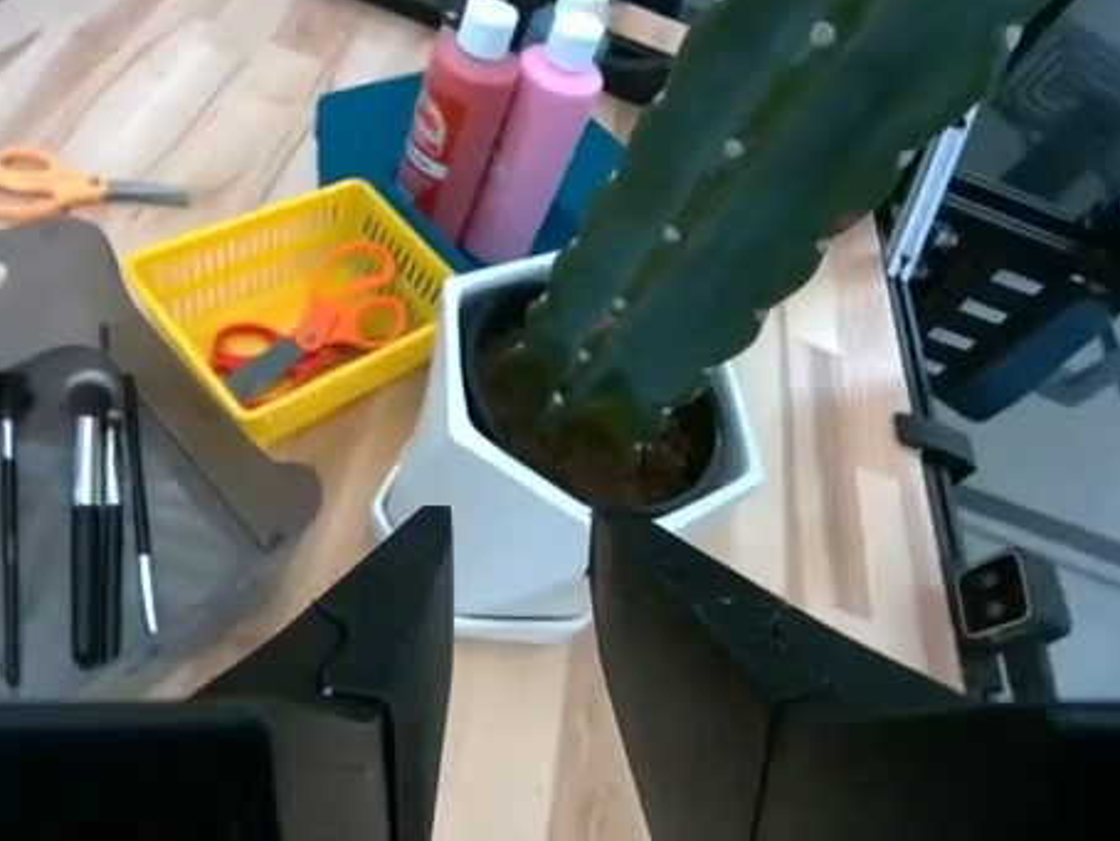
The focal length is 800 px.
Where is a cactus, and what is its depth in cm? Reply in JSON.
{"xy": [778, 176], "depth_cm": 20.1}
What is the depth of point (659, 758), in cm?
8.1
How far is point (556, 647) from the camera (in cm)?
39.6
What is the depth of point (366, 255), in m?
0.48
